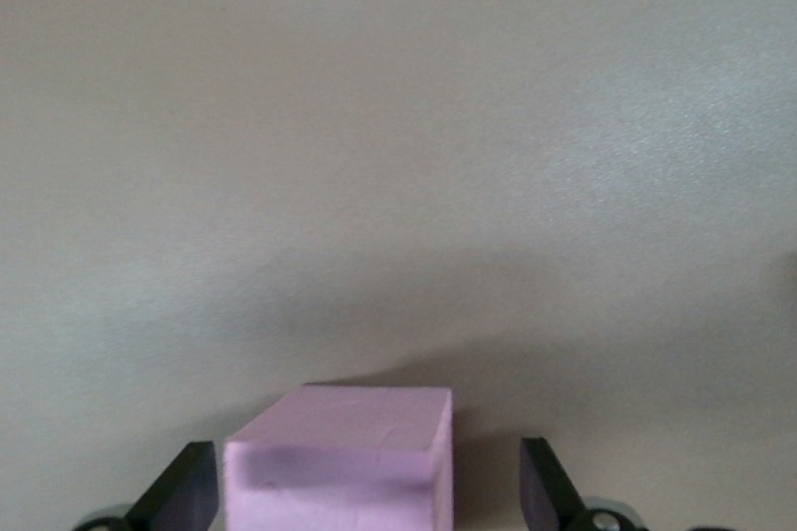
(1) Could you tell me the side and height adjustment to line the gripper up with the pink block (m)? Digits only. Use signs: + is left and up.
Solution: (+0.007, -0.001)
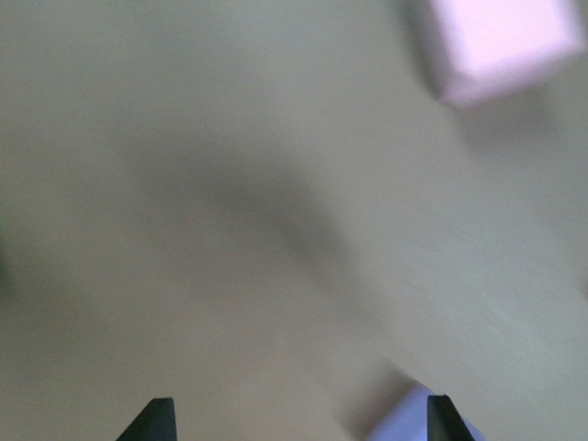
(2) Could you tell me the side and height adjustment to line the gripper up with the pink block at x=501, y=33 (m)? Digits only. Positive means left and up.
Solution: (-0.103, +0.164)
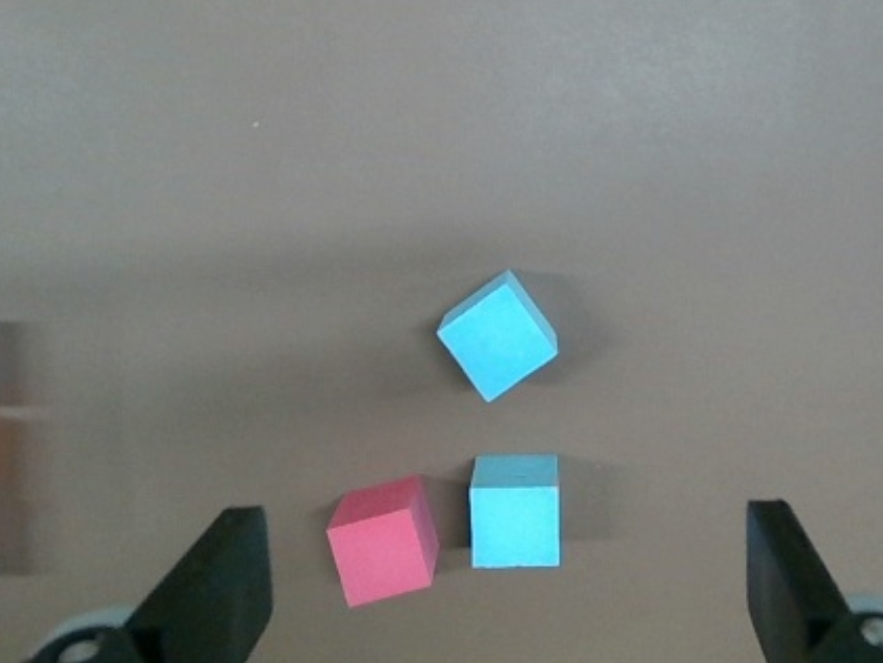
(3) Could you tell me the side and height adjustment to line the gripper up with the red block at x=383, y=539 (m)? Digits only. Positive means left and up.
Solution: (+0.110, -0.207)
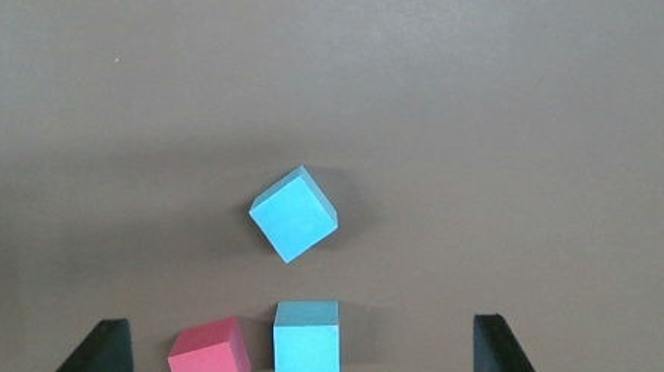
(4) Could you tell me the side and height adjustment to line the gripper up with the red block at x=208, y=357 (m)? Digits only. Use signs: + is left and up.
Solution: (+0.112, -0.212)
